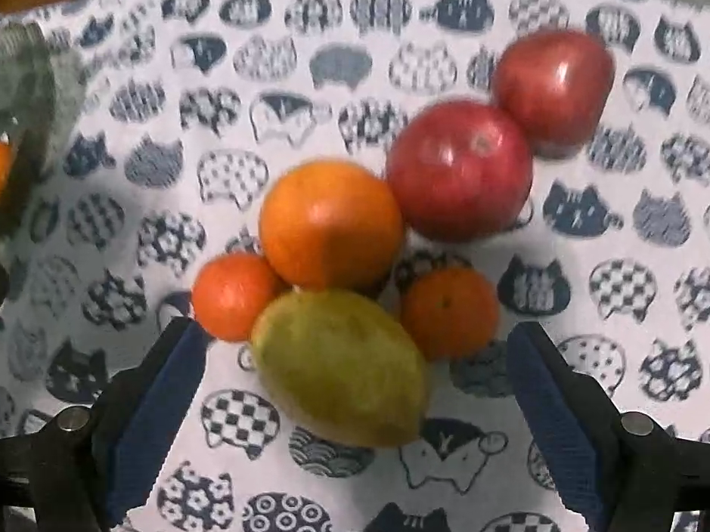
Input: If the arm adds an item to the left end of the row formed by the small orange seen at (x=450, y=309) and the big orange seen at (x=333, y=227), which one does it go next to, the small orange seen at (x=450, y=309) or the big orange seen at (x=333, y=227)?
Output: the big orange
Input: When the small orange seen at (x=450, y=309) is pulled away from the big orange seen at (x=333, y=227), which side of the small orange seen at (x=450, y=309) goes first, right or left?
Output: right
